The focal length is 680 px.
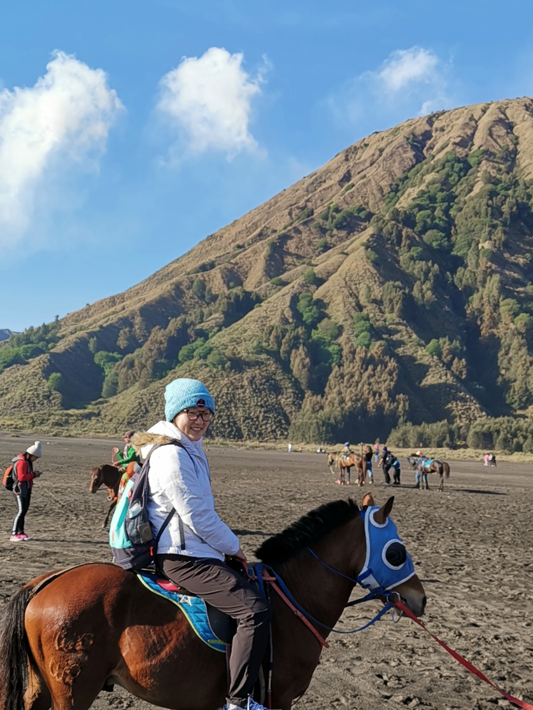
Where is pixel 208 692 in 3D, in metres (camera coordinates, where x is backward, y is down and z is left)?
(-4.07, 2.15, 0.37)

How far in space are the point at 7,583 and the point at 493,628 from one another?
7.49 metres

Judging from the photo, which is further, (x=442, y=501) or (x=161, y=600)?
(x=442, y=501)

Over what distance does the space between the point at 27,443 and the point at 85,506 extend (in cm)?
5751

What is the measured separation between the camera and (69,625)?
383 cm

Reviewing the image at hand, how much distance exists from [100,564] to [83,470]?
34886mm

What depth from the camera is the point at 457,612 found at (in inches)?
397

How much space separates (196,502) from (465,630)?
266 inches

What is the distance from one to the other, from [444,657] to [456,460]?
233 ft

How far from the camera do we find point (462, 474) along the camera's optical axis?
49.4 metres

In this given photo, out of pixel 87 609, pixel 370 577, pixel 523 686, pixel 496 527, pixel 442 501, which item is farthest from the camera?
pixel 442 501

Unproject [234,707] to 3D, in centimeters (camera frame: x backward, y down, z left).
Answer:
(-393, 217, 19)

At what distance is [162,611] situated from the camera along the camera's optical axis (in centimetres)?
404

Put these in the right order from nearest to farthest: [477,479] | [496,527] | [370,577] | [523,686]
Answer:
1. [370,577]
2. [523,686]
3. [496,527]
4. [477,479]

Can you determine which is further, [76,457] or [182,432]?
[76,457]

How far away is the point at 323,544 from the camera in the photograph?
15.7 ft

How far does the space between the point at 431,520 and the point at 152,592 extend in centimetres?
1867

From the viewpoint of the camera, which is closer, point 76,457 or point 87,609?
point 87,609

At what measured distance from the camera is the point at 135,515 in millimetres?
4034

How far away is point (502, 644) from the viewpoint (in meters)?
8.61

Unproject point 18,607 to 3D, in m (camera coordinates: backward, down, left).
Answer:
(-3.96, 1.56, 1.52)

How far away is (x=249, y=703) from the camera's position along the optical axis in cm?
392

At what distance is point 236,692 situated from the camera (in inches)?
154
